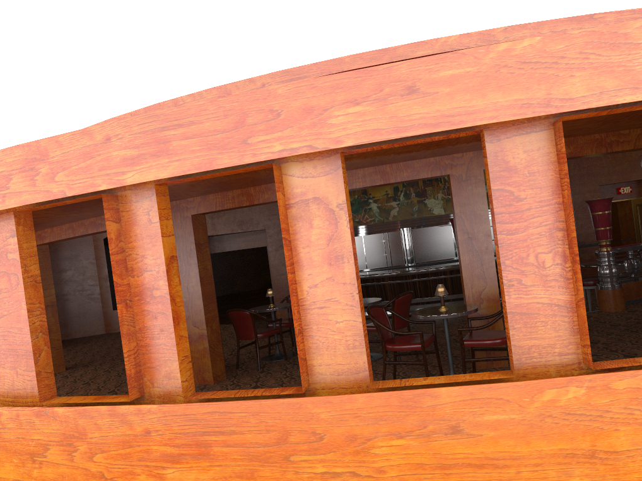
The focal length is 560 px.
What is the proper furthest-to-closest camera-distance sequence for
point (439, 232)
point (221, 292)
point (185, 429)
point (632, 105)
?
point (221, 292) → point (439, 232) → point (185, 429) → point (632, 105)

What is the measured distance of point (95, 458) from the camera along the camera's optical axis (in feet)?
12.7

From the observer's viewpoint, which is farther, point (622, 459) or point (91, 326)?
point (91, 326)

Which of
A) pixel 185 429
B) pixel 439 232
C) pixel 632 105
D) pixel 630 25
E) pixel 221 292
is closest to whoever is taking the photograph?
pixel 630 25

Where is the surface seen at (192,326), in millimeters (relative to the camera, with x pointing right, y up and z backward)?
(-1557, -1044, -6772)

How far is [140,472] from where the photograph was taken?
3757 mm

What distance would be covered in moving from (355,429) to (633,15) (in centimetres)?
519

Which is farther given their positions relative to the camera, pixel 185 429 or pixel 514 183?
pixel 185 429

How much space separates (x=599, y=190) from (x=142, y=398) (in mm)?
14252

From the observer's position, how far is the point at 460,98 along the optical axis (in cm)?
317

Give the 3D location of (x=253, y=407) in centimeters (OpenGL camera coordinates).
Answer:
(-42, -105, -349)

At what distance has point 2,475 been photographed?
4.26 m

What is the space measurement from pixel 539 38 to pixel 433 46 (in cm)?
292

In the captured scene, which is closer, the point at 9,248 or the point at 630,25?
the point at 630,25

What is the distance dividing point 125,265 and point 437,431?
2379 millimetres

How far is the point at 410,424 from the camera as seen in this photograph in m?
3.26

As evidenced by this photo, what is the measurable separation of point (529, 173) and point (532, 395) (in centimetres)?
129

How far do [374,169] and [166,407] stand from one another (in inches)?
132

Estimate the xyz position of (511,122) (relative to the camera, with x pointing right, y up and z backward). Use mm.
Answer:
(1132, 704, -3338)

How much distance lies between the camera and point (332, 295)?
356 cm

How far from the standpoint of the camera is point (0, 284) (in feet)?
14.7

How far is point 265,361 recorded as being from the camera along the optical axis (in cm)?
764

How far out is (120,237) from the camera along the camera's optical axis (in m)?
3.94
